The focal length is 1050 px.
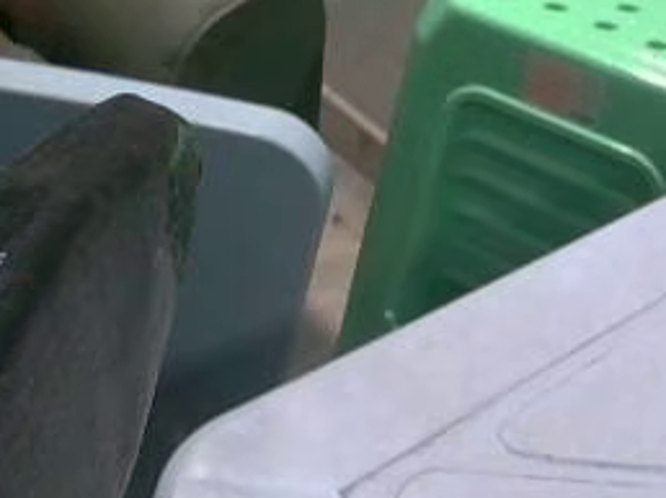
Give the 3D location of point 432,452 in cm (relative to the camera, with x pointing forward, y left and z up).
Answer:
(20.9, -2.0, -3.9)

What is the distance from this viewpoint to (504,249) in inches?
31.29

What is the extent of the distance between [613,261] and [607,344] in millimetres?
31

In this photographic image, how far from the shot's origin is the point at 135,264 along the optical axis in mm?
88

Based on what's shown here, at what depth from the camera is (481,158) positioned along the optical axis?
76.8 cm

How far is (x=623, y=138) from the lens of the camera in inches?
27.11

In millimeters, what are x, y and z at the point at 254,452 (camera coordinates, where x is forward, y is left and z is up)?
(206, 14, -38)

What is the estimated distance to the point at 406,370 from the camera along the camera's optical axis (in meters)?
0.225

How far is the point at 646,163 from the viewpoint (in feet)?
2.241

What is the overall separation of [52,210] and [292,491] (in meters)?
0.133

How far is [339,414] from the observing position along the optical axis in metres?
0.214

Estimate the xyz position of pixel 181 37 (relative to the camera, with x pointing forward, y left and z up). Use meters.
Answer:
(0.812, 0.117, 0.165)

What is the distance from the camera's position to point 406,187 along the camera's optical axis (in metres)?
0.824

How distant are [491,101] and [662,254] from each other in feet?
1.602

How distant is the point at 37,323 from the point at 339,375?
0.509 feet

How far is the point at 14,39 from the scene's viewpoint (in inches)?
35.74
